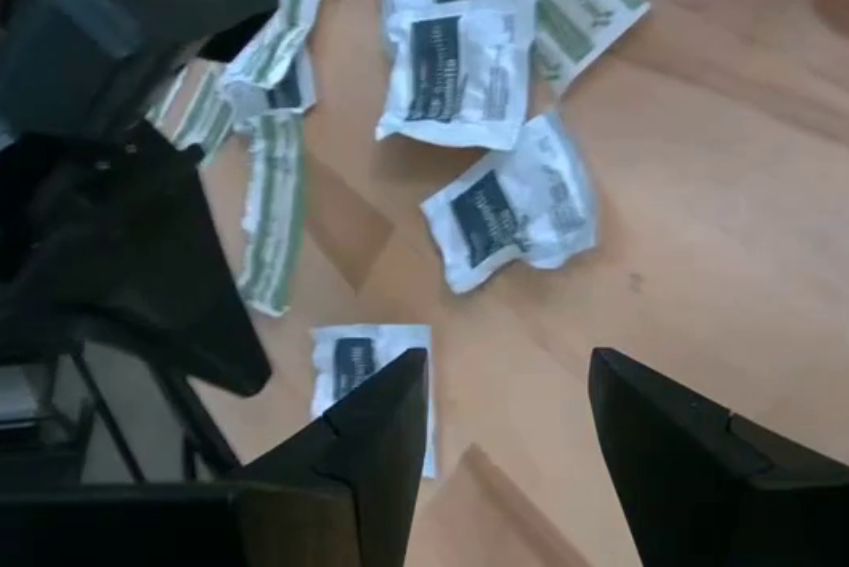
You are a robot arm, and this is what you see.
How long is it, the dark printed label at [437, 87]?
0.033 metres
